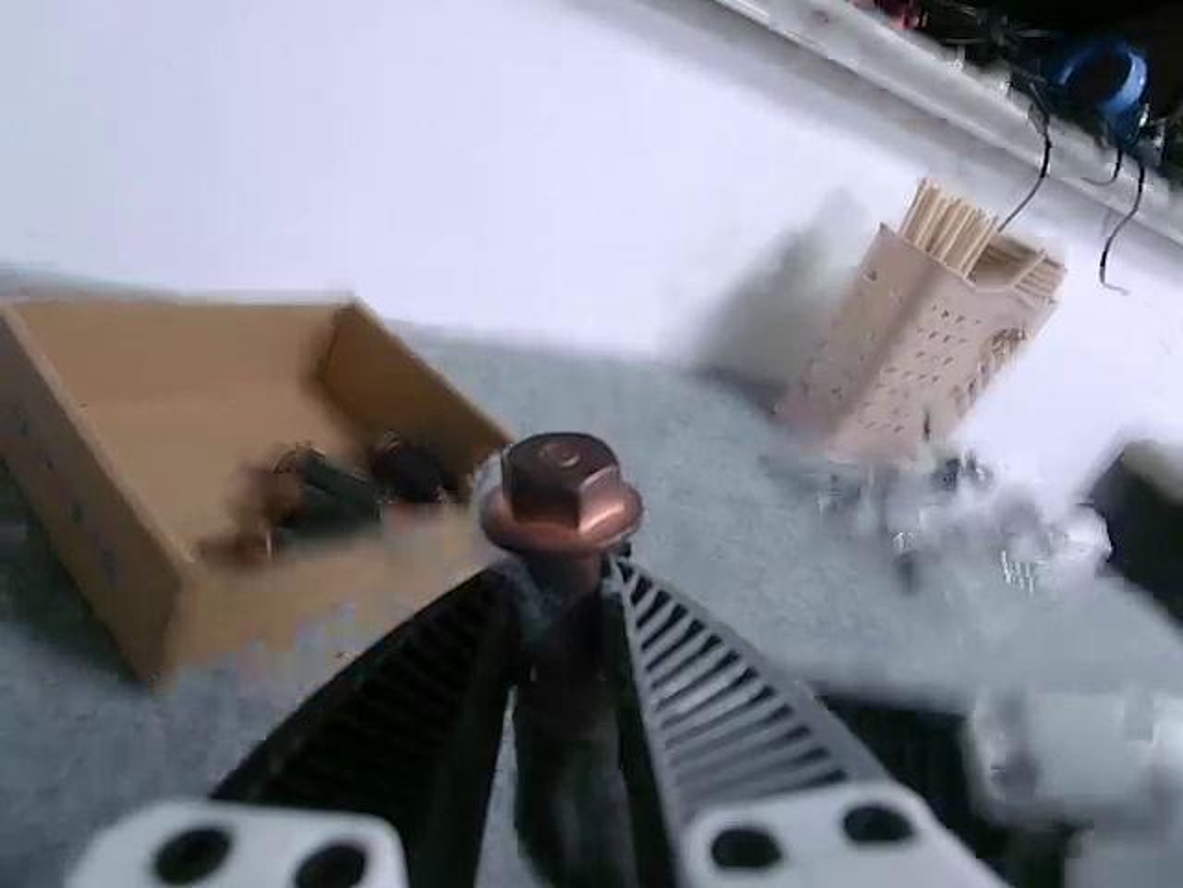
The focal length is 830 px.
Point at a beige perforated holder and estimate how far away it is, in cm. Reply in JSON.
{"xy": [925, 324], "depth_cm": 54.5}
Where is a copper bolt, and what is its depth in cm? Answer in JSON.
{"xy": [559, 493], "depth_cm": 11.6}
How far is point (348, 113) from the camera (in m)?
0.422
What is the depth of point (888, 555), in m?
0.463
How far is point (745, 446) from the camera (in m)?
0.513
